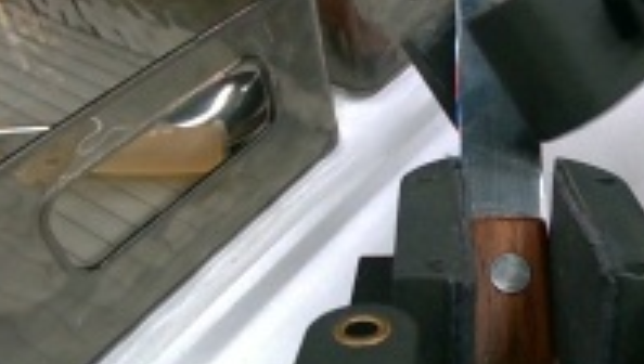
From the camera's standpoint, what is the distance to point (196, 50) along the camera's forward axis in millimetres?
214

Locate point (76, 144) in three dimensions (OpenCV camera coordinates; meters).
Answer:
(-0.062, -0.010, 0.195)

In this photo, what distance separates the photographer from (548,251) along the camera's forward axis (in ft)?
0.298

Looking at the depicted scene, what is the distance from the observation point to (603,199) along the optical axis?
83mm

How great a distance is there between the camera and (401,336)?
6.7 centimetres

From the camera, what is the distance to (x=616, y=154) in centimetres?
26.1

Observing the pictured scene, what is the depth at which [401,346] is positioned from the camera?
6.5cm

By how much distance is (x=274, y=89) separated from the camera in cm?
24.9

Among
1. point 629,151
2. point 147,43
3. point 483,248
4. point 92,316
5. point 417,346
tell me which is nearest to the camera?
point 417,346

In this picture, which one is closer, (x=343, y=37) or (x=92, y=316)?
(x=92, y=316)

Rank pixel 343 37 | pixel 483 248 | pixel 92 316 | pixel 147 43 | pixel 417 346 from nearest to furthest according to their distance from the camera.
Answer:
pixel 417 346, pixel 483 248, pixel 92 316, pixel 343 37, pixel 147 43

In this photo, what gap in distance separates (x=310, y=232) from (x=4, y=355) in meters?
0.099

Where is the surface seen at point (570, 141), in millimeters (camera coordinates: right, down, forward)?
(100, -16, 271)

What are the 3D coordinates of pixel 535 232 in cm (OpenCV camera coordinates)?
(2.8, 0.7, 9.1)

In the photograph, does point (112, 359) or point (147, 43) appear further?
point (147, 43)

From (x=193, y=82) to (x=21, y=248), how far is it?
2.52 inches

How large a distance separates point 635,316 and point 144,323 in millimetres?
194

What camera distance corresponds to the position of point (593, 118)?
9.7cm

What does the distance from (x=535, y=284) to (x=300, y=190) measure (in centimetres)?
18.9

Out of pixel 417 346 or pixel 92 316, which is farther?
pixel 92 316

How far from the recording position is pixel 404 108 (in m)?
0.302

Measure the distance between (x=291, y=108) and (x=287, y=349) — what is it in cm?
8.6
